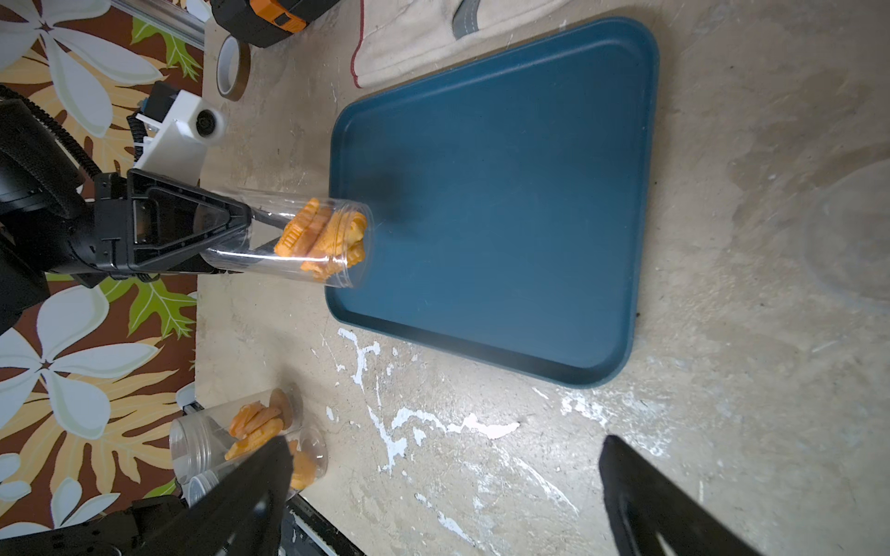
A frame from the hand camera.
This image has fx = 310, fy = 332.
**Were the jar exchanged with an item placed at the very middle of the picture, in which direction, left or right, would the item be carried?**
left

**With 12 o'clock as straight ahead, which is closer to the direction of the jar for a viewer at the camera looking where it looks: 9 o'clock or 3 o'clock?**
9 o'clock

